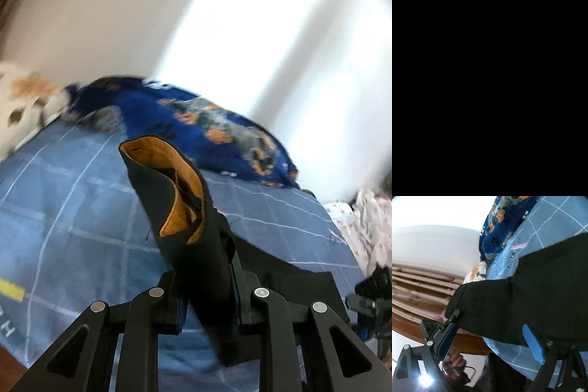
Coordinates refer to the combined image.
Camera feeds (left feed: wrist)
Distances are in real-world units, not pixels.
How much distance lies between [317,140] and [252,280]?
925 mm

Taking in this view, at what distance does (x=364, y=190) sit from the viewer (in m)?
0.999

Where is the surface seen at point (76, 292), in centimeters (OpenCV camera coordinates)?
(-14.9, 11.6, 18.4)

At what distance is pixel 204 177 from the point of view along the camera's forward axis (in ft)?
1.704

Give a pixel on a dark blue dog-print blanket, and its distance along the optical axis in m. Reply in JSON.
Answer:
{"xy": [194, 130], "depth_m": 0.506}

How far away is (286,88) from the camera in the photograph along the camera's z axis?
1.976 feet

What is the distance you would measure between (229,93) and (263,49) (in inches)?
8.47

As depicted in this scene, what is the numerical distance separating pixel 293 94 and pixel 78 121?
0.760 meters

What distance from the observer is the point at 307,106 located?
2.137ft

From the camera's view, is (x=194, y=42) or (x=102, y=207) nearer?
(x=102, y=207)

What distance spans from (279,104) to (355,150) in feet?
2.003

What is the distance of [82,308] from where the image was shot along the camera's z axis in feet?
0.562

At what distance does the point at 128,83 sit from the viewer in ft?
1.629

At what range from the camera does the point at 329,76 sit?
1.825 ft

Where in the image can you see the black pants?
(200,253)

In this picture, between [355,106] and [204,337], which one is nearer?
[204,337]

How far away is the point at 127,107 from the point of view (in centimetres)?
44.9

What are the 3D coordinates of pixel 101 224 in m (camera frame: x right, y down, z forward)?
(-0.151, 0.043, 0.279)

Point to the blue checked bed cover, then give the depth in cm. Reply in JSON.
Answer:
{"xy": [49, 205], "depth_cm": 25.1}

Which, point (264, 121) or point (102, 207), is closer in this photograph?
point (102, 207)
